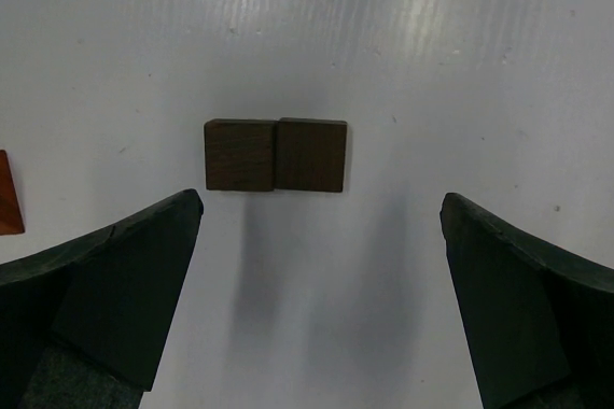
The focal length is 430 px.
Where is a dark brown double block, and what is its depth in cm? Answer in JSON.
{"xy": [275, 154], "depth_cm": 18.1}
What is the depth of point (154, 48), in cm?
18.4
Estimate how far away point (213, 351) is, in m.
0.213
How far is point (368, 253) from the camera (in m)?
0.201
